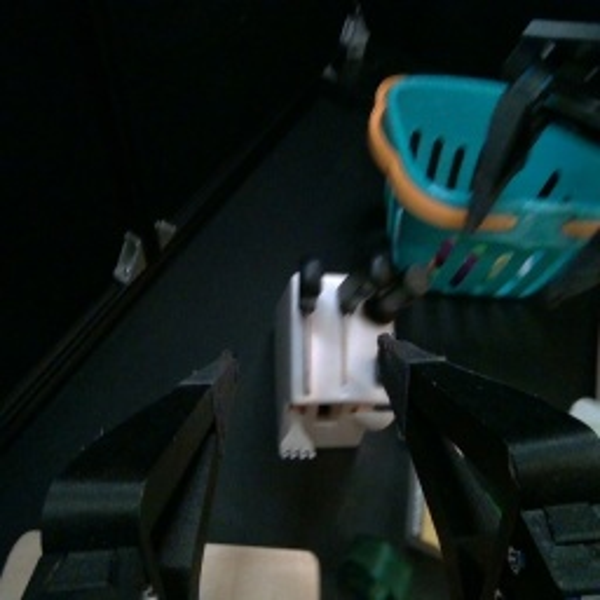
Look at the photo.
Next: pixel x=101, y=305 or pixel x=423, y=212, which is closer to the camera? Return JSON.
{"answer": "pixel x=423, y=212"}
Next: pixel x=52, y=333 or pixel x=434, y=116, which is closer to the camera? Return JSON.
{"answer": "pixel x=52, y=333"}
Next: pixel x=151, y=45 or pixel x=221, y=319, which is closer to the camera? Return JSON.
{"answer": "pixel x=151, y=45"}
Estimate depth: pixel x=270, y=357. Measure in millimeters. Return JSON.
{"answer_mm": 379}
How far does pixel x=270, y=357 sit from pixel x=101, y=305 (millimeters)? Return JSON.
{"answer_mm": 178}
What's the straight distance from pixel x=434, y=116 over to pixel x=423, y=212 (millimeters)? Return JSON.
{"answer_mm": 160}
